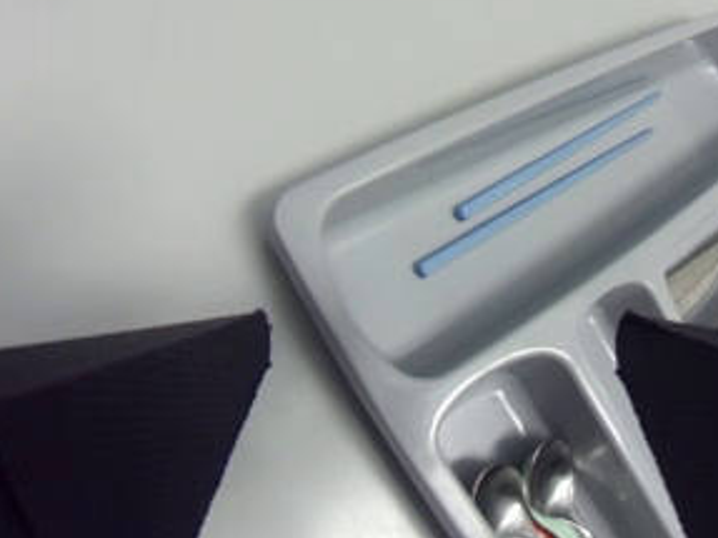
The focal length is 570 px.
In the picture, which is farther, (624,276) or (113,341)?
(624,276)

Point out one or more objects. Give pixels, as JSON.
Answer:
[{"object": "organizer", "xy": [328, 241]}]

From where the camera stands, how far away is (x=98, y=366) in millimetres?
68

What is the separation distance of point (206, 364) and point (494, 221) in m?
0.180

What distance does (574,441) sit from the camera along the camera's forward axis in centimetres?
21.3

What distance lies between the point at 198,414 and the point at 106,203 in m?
0.148

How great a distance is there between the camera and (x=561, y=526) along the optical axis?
0.213 metres

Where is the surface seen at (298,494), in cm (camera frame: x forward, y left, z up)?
(20.2, 2.5, -8.5)

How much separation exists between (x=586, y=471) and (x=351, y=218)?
143mm

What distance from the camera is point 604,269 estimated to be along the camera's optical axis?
0.211 m

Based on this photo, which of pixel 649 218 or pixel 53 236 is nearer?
pixel 53 236

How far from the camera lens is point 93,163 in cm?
21.5

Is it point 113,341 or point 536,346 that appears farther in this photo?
point 536,346

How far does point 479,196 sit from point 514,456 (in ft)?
0.380

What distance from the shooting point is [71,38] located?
0.225 m

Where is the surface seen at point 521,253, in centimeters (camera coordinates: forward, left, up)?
(25.2, -7.4, 0.6)

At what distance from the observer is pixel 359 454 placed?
21.2cm

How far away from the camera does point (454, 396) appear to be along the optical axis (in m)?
0.191
